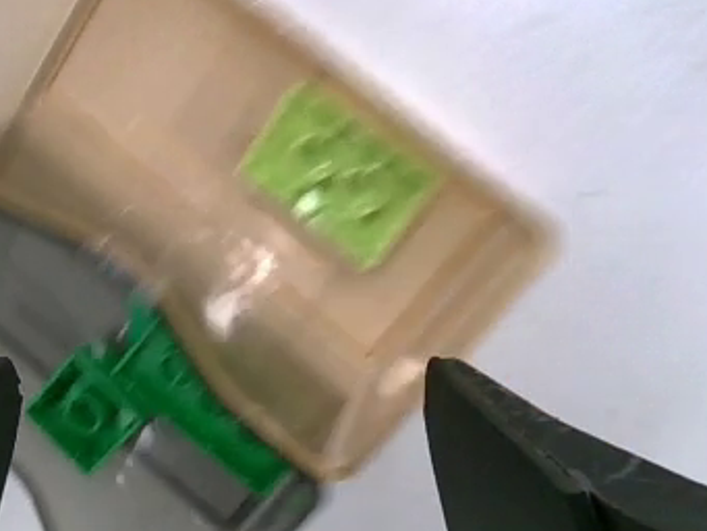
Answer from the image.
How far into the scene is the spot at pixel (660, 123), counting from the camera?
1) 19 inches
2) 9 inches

2

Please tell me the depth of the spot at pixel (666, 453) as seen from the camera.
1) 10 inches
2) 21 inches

1

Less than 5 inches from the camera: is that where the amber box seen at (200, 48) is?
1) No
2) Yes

1

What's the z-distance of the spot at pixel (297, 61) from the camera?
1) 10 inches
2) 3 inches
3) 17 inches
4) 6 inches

1

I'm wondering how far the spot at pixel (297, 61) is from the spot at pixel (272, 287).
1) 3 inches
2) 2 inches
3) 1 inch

1

